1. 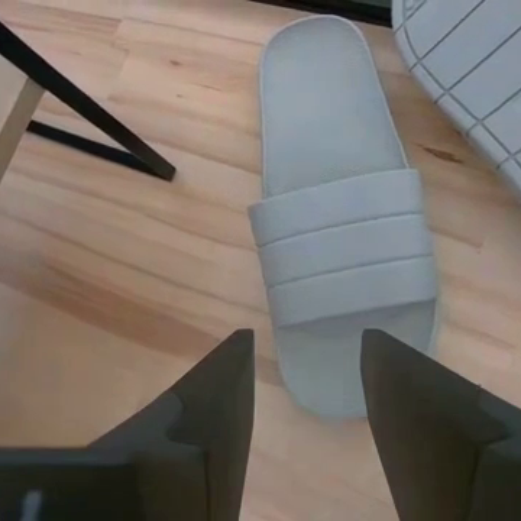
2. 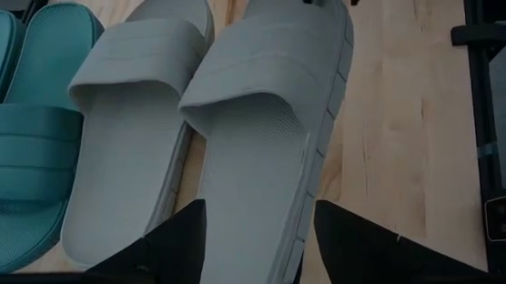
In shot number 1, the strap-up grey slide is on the right.
